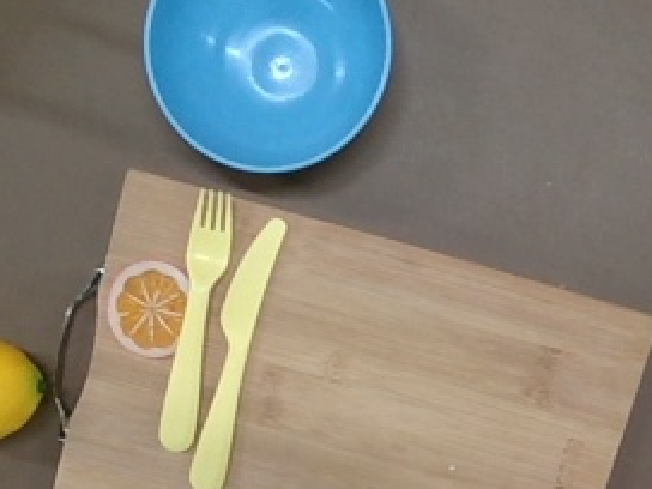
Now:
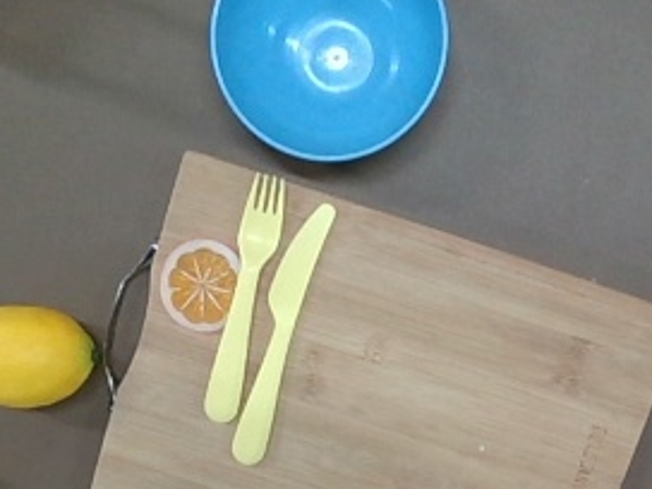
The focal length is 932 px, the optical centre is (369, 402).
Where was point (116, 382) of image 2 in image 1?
[67, 413]
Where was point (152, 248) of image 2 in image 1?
[98, 272]
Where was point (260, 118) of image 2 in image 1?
[200, 131]
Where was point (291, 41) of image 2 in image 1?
[231, 51]
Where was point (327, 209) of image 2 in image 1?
[277, 224]
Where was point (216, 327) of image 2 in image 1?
[168, 352]
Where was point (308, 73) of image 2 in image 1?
[251, 82]
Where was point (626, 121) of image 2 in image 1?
[587, 118]
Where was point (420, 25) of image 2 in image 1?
[363, 27]
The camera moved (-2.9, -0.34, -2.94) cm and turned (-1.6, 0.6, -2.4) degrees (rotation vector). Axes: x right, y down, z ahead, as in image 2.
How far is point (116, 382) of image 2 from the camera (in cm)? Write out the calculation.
Same point in image 1: (67, 413)
Lens distortion: small
With the camera's turn undone = (67, 413) rotated by (1.6, -0.6, 2.4) degrees = (56, 374)
Parallax in x = 56 - 116 = -60 px
Pixels from centre = 56 - 369 = -313 px
Depth = (focal length · move right - pixels from centre · move ahead) / parallax = (932 · (-2.9) - (-313) · (-2.94)) / (-60) = (-2702.8 - 920.22) / (-60) = -3623.02 / (-60) = 60.4 cm
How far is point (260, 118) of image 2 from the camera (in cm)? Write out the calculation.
Same point in image 1: (200, 131)
Lens distortion: small
With the camera's turn undone = (200, 131) rotated by (1.6, -0.6, 2.4) degrees = (201, 95)
Parallax in x = 201 - 260 = -59 px
Pixels from centre = 201 - 369 = -168 px
Depth = (focal length · move right - pixels from centre · move ahead) / parallax = (932 · (-2.9) - (-168) · (-2.94)) / (-59) = (-2702.8 - 493.92) / (-59) = -3196.72 / (-59) = 54.2 cm
